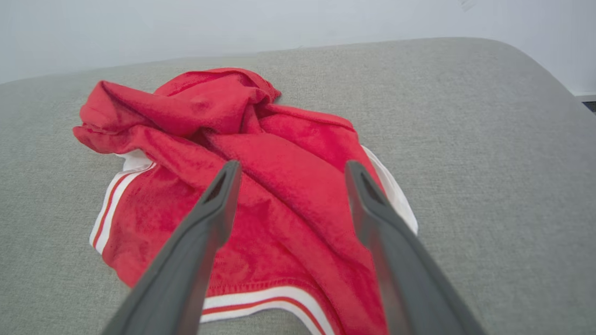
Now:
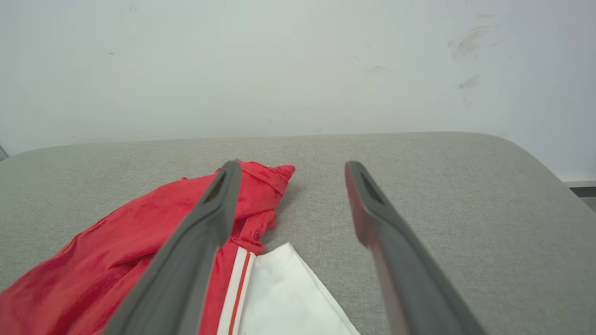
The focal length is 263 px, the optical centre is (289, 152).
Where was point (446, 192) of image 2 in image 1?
[439, 98]
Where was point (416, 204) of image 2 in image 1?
[404, 112]
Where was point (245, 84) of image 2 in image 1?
out of view
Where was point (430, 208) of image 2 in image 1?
[421, 116]
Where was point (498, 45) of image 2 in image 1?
out of view
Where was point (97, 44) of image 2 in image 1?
out of view
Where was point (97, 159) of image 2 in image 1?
[45, 90]
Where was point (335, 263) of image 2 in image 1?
hidden
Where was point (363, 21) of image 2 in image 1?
out of view
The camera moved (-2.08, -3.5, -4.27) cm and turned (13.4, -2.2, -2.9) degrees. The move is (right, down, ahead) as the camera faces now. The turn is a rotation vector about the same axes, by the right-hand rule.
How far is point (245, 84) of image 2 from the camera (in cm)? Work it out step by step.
In image 1: out of view, so can't triangulate
Depth ≈ 65.8 cm
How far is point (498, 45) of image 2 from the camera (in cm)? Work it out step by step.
In image 1: out of view, so can't triangulate
Depth ≈ 54.6 cm
